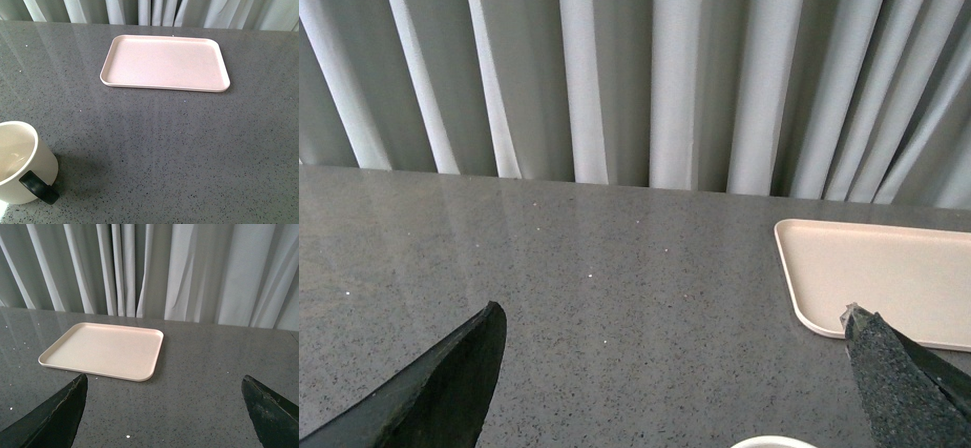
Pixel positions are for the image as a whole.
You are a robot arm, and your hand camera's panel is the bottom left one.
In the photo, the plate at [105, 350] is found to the left of the gripper.
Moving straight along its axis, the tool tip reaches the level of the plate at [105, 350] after 36.2 centimeters.
